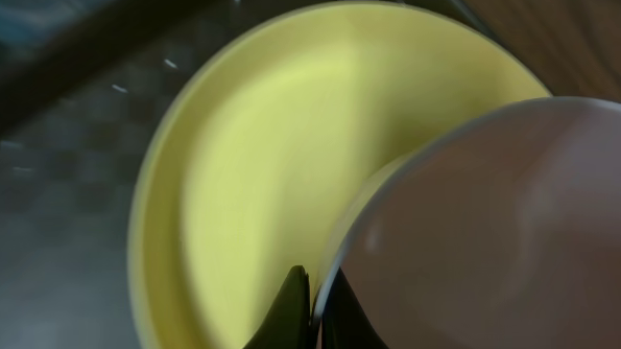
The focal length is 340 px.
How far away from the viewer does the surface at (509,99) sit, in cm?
About 15 cm from the camera.

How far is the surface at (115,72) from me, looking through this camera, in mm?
It's about 135 mm away.

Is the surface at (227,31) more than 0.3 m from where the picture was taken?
No.

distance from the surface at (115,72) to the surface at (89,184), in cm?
My estimate is 5 cm.

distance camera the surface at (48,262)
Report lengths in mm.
Somewhere near 119 mm.

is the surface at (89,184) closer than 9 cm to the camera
No.

